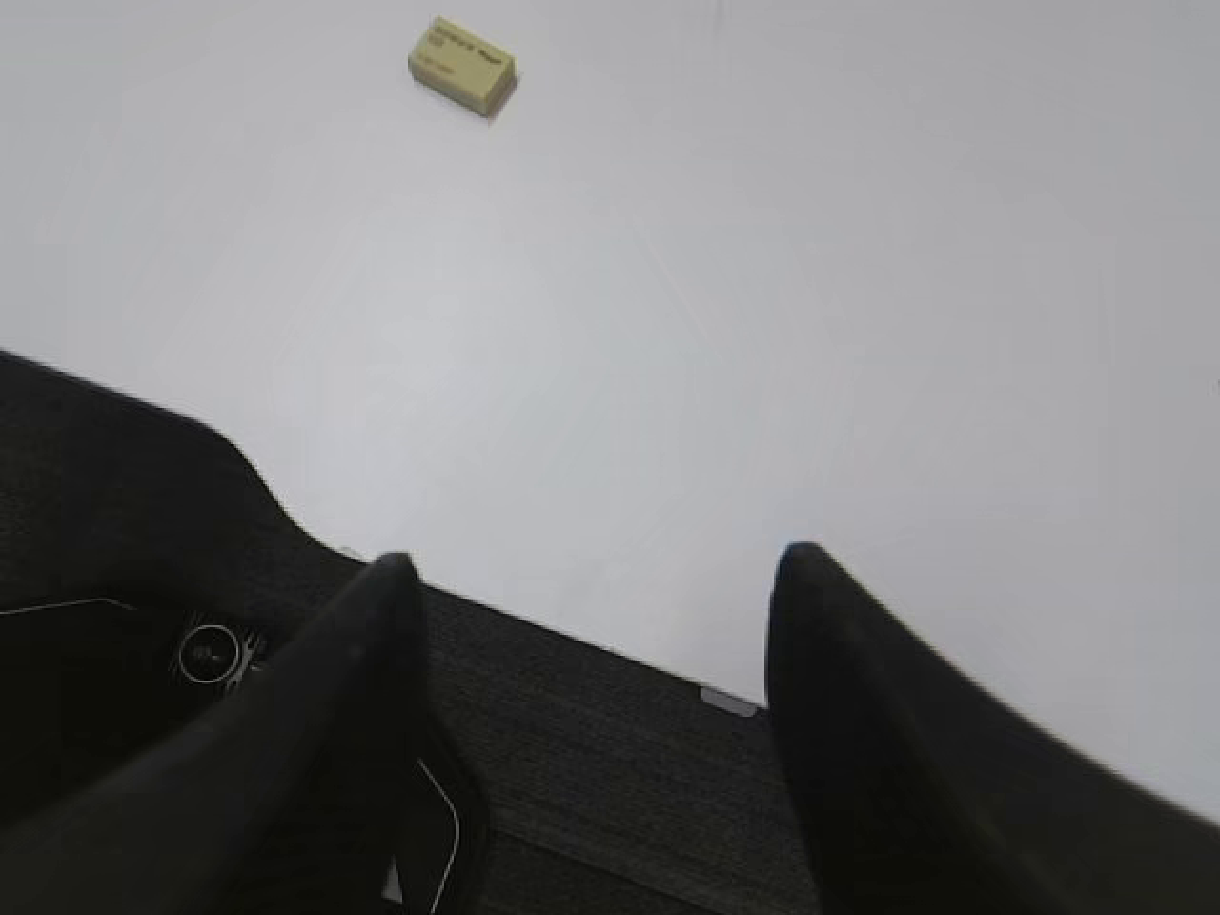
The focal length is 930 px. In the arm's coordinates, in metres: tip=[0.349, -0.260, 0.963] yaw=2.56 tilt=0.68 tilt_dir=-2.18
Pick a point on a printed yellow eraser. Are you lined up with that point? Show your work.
Printed yellow eraser: pixel (450, 58)
Spot straight below the gripper: (585, 645)
Gap right in the picture ~ -0.046 m
Gap up in the picture ~ 0.201 m
Picture right, in the arm's axes = (cos(yaw), sin(yaw)) = (cos(2.56), sin(2.56)) = (-0.836, 0.549)
Picture up, in the arm's axes = (-sin(yaw), cos(yaw)) = (-0.549, -0.836)
Move = gap right * picture right + gap up * picture up = -0.046 * (-0.836, 0.549) + 0.201 * (-0.549, -0.836) = (-0.072, -0.193) m
Target = tip + move = (0.349, -0.260) + (-0.072, -0.193) = (0.277, -0.453) m
Distance to move = sqrt((-0.072)**2 + (-0.193)**2) = 0.206 m
Lined up (within 0.02 m)? 0.206 >= 0.02, so no
